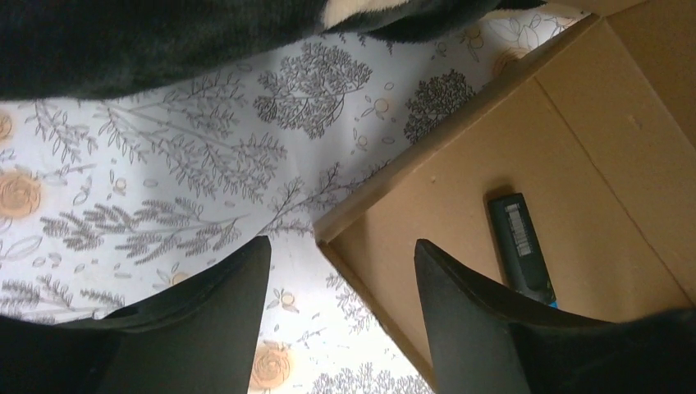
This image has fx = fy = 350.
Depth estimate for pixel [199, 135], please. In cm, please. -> 21
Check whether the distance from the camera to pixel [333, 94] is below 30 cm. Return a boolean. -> True
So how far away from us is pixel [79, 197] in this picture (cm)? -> 20
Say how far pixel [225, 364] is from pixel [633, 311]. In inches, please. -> 11
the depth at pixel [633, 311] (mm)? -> 248
